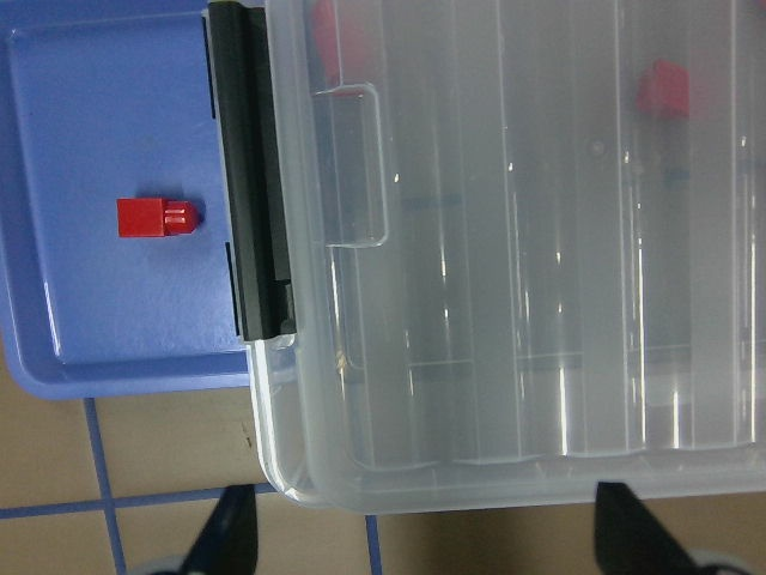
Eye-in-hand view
the black latch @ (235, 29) lateral offset from jaws:
0.092 m left.
the red block @ (141, 216) lateral offset from jaws:
0.209 m left.
forward reach from the fingertips to the black latch:
0.150 m.
TCP to the red block @ (141, 216) along tool axis:
0.295 m.
